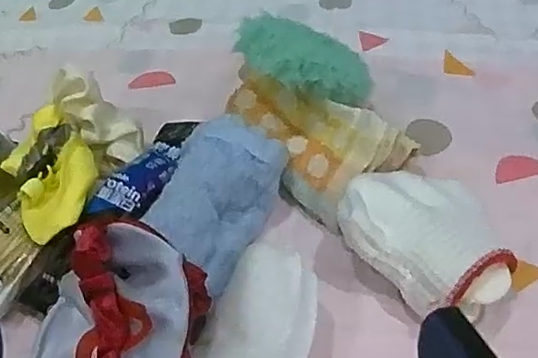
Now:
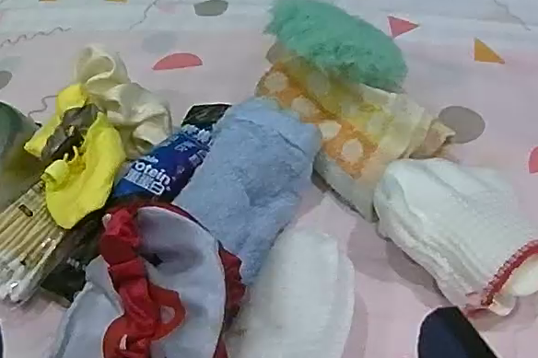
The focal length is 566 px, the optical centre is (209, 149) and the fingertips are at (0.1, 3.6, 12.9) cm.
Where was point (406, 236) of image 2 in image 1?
[369, 247]
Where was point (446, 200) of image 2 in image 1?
[408, 213]
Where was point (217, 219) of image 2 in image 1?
[185, 234]
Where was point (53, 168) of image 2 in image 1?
[29, 186]
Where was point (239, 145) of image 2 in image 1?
[207, 162]
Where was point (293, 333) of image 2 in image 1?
[257, 344]
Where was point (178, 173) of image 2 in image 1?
[148, 190]
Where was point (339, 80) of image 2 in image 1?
[305, 97]
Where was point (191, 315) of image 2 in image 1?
[157, 327]
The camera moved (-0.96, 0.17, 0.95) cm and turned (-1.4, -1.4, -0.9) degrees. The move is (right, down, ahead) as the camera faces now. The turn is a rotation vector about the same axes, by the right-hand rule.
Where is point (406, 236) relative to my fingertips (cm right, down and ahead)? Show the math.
Same point in image 1: (369, 247)
Lens distortion: too large to triangulate
Depth ≈ 24.9 cm
Right of the camera ≈ 9.1 cm
Down from the camera ≈ 4.0 cm
Offset = (right, down, depth) - fingertips = (9.1, 4.0, 24.9) - (0.1, 3.6, 12.9) = (9.0, 0.4, 12.0) cm
Between the fingers? no
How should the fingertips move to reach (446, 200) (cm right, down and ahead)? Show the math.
Same point in image 1: (408, 213)
Lens distortion: too large to triangulate
Depth ≈ 24.9 cm
Right of the camera ≈ 11.1 cm
Down from the camera ≈ 2.4 cm
Offset = (right, down, depth) - fingertips = (11.1, 2.4, 24.9) - (0.1, 3.6, 12.9) = (11.0, -1.2, 12.0) cm
Between the fingers? no
